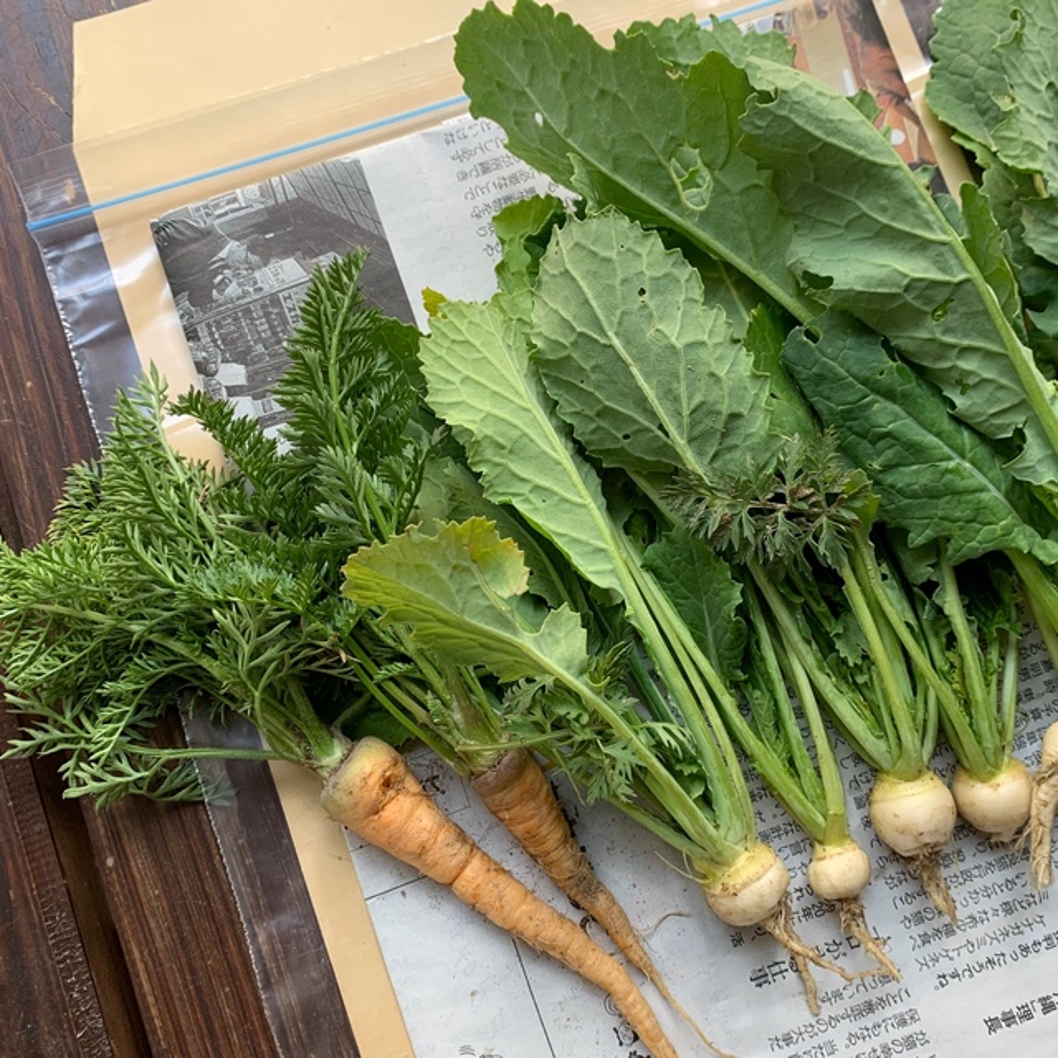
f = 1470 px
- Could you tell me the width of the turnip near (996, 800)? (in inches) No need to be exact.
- 1 in
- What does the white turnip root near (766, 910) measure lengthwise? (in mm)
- 52 mm
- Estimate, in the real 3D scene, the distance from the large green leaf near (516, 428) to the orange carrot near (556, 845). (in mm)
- 134 mm
